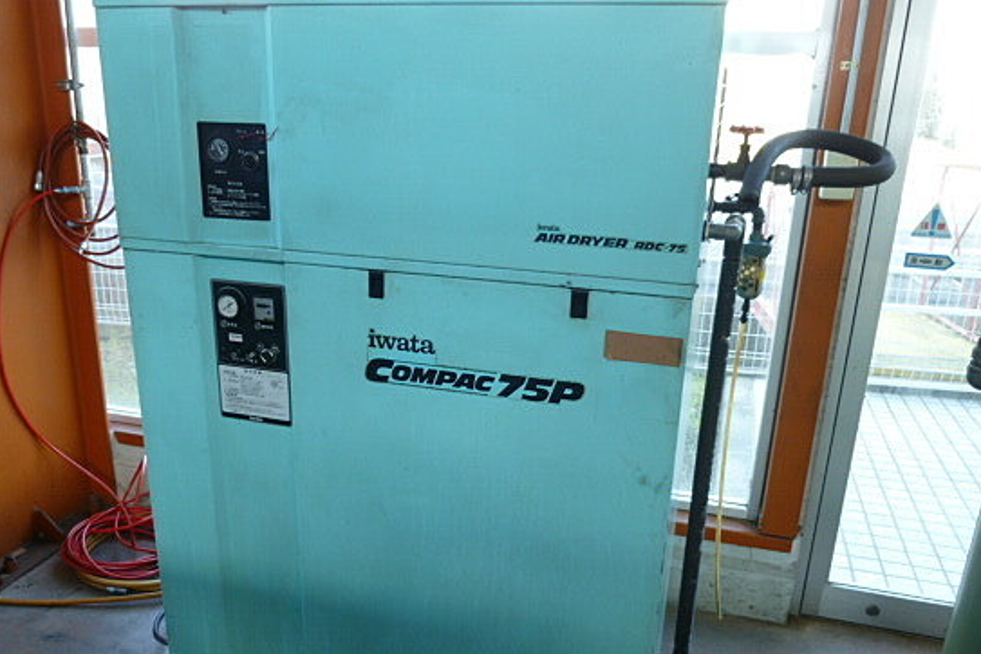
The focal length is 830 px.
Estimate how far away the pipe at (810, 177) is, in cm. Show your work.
Edge pixels: (741, 181), (894, 158)
True size ≈ 29.8 cm
Size in the image = √((894 − 741)² + (181 − 158)²) = 155 px
Distance from the camera = focal length × true size ÷ size in the image = 830 × 29.8 ÷ 155 = 159.6 cm
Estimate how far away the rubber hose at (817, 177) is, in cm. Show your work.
Edge pixels: (741, 186), (895, 160)
True size ≈ 30.1 cm
Size in the image = √((895 − 741)² + (186 − 160)²) = 156 px
Distance from the camera = focal length × true size ÷ size in the image = 830 × 30.1 ÷ 156 = 160.1 cm
